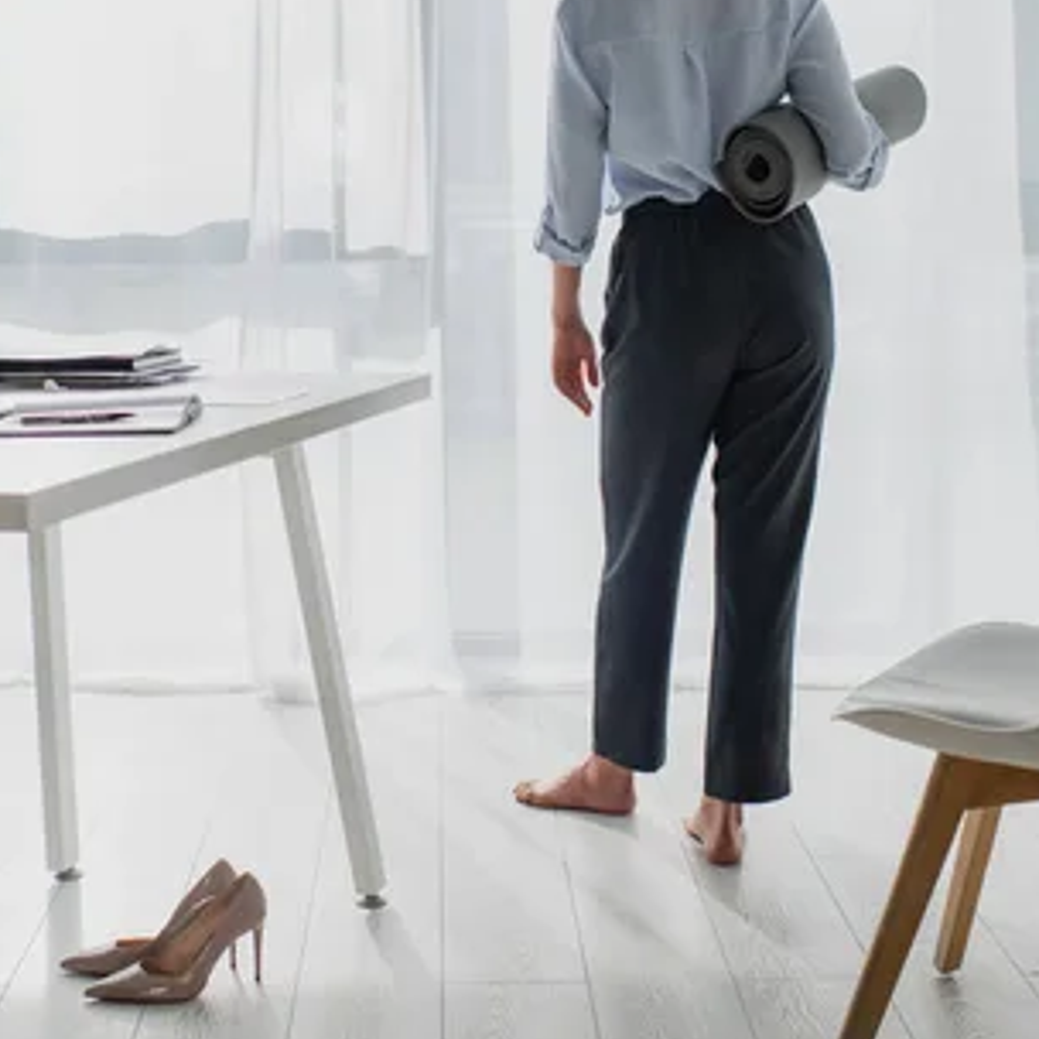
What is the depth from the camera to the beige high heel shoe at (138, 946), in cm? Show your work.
Edges: (68, 977), (235, 871)
Actual size parallel to the image plane ~ 21.7 cm
Size in pixels = sqrt((235 - 68)**2 + (977 - 871)**2) = 198 px
Focal length ~ 2230 px
Depth = focal length * actual size / size in pixels = 2230 * 21.7 / 198 = 244.4 cm
